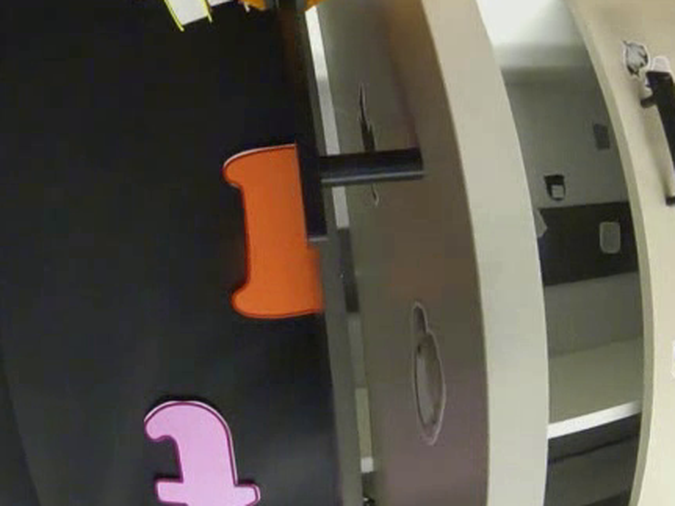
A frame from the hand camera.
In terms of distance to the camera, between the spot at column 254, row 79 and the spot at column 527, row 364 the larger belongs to the spot at column 254, row 79.
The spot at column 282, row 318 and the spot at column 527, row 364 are 472 mm apart.
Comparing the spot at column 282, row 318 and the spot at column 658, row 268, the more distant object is the spot at column 282, row 318.
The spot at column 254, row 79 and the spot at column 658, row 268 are 510 mm apart.
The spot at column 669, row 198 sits 257 mm from the camera.
